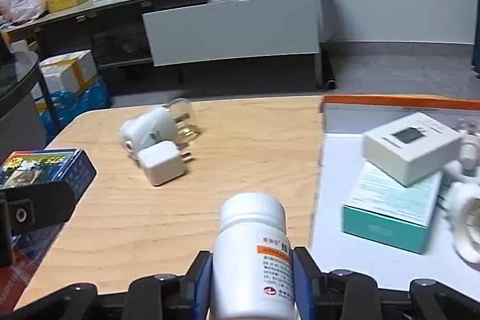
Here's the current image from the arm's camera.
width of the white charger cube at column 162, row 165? 4.3cm.
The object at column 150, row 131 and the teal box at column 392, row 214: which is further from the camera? The object at column 150, row 131.
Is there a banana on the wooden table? No, there is no banana on the wooden table.
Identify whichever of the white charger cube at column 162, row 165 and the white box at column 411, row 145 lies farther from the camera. The white charger cube.
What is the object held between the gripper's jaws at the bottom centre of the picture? It is a white bottle with a white cap and a printed label.
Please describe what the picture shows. A gripper holds a white bottle over a light wooden table with white plug adapters on it, beside a white tray containing small boxes and other white items.
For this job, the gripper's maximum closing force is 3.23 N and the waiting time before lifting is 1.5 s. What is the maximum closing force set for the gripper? 3.23 N
